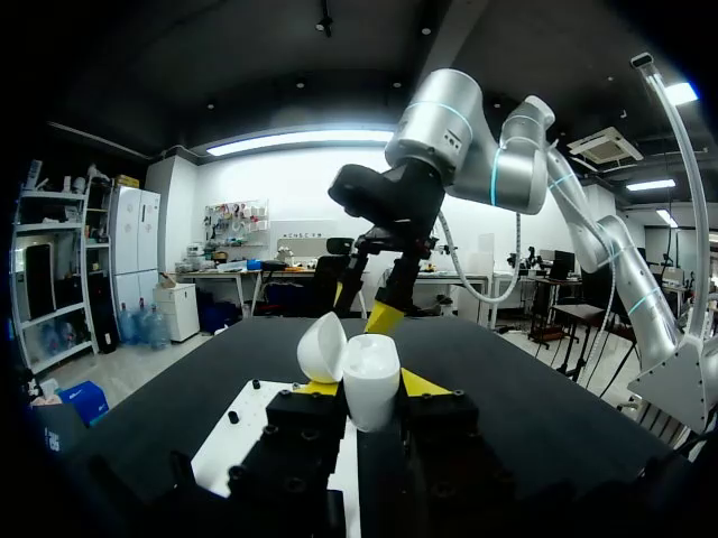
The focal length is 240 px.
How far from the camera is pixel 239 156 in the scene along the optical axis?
283.7cm

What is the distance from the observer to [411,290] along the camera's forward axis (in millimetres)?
209

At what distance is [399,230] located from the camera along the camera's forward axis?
22.4 centimetres

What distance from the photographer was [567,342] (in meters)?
2.135

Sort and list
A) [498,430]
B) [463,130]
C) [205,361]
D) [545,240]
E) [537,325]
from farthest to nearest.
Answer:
1. [545,240]
2. [537,325]
3. [205,361]
4. [463,130]
5. [498,430]

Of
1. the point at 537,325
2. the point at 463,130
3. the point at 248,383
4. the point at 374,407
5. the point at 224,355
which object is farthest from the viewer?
the point at 537,325

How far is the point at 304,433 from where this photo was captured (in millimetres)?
73

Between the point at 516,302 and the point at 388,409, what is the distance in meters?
3.800

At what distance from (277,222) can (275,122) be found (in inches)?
54.84

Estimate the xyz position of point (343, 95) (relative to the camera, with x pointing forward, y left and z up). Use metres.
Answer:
(2.360, 0.412, 2.429)

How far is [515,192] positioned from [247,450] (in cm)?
43.0

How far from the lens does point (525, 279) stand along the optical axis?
256.1cm

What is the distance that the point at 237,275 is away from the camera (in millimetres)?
2398

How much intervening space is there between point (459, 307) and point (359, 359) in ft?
10.745

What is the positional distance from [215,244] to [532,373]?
374.8cm

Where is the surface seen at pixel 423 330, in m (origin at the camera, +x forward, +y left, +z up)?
(0.592, -0.123, -0.123)

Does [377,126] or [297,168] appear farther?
[297,168]

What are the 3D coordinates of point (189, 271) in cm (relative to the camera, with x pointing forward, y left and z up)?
(238.9, 243.5, 13.6)

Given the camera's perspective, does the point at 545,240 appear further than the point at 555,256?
Yes

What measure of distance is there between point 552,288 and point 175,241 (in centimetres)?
569.7

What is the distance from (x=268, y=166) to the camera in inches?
113.85

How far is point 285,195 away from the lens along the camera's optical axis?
2940 millimetres

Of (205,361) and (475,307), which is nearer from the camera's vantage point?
(205,361)
